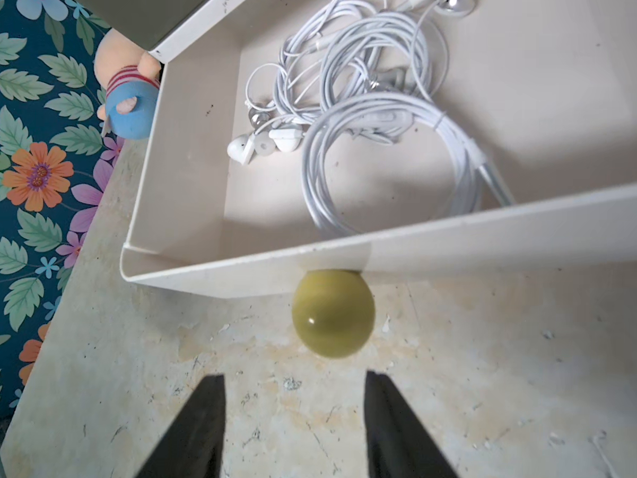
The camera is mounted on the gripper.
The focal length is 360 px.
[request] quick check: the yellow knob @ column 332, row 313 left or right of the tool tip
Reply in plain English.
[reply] Right, as far as I can tell.
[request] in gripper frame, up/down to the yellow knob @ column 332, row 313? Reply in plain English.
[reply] 0.006m up.
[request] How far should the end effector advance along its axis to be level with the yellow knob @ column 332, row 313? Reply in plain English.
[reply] About 0.022m.
